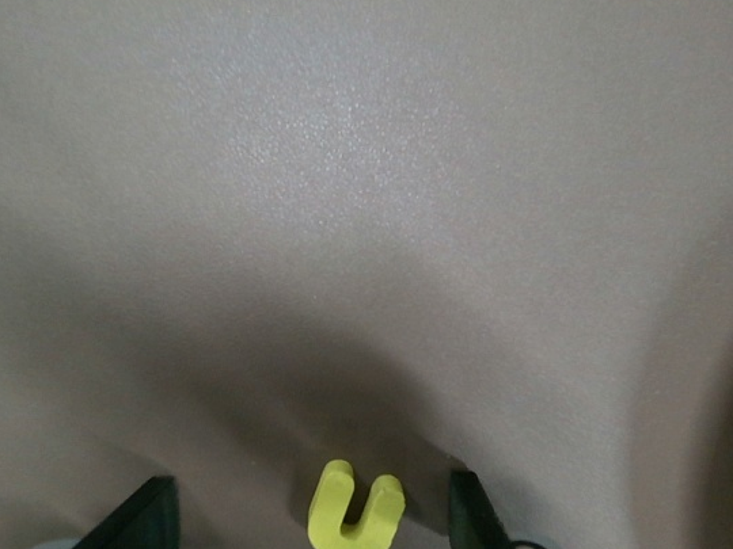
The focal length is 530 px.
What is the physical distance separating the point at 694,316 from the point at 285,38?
13.6 centimetres

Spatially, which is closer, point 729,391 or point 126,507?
point 126,507

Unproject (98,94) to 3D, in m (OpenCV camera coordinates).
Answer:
(-0.069, -0.046, 0.133)

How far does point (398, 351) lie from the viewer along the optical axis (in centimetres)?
14.4

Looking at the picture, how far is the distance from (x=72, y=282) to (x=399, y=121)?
96mm

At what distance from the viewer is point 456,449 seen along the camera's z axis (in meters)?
0.148

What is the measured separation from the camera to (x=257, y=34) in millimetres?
136

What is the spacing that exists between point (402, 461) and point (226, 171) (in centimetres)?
9.3

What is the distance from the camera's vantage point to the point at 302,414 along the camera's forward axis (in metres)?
0.143

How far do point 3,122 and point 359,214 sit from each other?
9.4 centimetres

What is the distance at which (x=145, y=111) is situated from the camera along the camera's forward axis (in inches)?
5.29

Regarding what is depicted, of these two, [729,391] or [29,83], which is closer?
[29,83]

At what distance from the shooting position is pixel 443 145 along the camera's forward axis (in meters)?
0.142

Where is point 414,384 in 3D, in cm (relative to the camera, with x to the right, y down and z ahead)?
(1.3, 3.0, 14.5)

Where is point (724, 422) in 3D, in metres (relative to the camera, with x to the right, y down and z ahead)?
(0.103, 0.043, 0.153)

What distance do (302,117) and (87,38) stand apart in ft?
0.189

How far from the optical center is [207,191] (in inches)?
5.40

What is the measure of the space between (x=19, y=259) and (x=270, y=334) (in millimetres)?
68

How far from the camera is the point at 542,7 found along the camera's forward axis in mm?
141

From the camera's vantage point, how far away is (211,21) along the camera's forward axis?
0.134 metres
